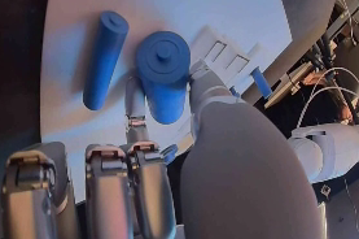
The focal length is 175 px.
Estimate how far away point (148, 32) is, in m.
0.102
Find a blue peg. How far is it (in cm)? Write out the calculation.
Position in the image: (105, 59)
Endpoints: (87, 107), (117, 13)
Apparent span = √((117 - 87)² + (107 - 13)²) = 99 px
Actual span ≈ 4.8 cm
Depth = focal length × actual span / apparent span = 175 × 4.8 / 99 = 8.5 cm
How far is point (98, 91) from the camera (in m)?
0.092
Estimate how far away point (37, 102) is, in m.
0.092
